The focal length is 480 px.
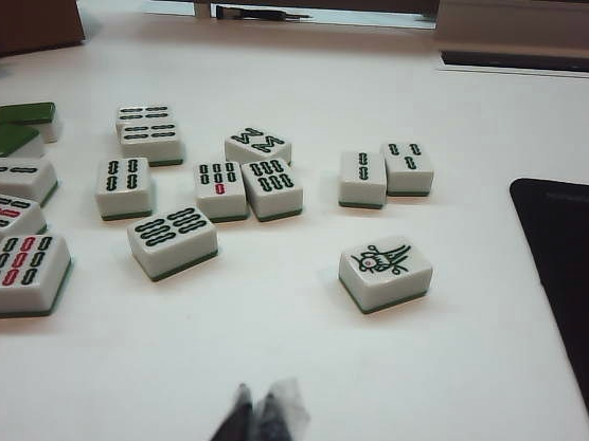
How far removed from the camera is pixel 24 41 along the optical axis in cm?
55.9

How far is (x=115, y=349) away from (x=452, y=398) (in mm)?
166

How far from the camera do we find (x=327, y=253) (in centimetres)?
30.3

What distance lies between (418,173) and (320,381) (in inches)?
6.94

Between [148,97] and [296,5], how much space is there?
298 millimetres

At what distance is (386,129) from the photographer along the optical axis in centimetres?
44.0

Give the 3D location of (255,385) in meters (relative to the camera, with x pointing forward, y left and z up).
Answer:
(0.229, 0.018, -0.078)

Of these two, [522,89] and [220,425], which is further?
[522,89]

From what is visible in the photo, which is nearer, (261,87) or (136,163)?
(136,163)

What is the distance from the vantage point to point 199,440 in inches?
8.18

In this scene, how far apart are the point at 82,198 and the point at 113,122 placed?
11.8cm

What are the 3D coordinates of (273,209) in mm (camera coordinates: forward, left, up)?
(324, 14, 7)

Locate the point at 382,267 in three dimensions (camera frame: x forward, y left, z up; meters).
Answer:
(0.263, -0.049, -0.026)

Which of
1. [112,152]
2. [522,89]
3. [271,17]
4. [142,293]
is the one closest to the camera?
[142,293]

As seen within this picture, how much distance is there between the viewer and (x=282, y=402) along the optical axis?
0.729 ft

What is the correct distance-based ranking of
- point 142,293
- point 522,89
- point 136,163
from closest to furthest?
point 142,293, point 136,163, point 522,89

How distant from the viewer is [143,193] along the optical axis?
31.7 cm

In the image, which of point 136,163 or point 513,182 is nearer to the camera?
point 136,163

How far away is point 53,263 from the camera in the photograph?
10.37 inches

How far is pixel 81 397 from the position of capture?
0.731 feet

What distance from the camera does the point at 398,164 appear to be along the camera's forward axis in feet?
1.150

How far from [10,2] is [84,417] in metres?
0.501

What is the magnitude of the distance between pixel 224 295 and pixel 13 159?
0.192 m
